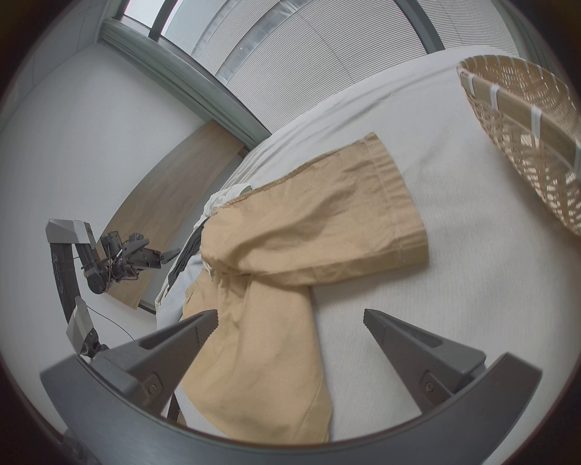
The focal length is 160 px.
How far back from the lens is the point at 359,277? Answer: Approximately 0.124 m.
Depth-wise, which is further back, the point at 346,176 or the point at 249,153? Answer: The more distant is the point at 249,153.
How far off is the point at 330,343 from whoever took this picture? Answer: Roughly 0.109 m.
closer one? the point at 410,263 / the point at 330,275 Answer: Pretty sure it's the point at 410,263.
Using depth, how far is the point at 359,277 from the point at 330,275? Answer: Straight line: 0.027 m.
